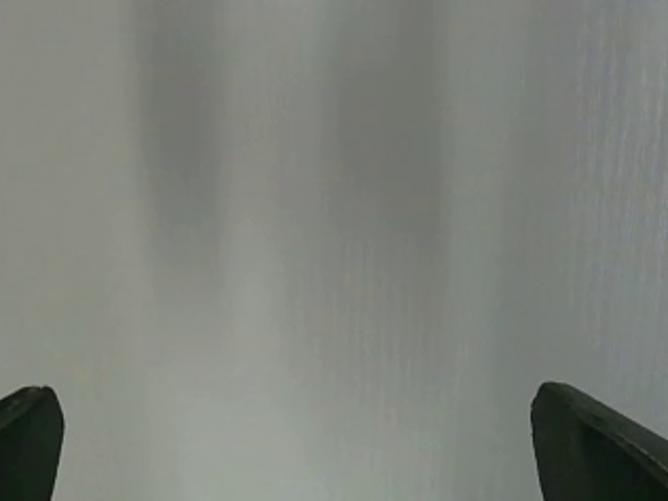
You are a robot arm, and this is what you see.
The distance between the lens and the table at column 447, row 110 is 0.203 m.
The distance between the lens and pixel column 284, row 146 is 0.217 m.
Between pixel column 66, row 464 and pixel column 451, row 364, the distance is 0.138 m.
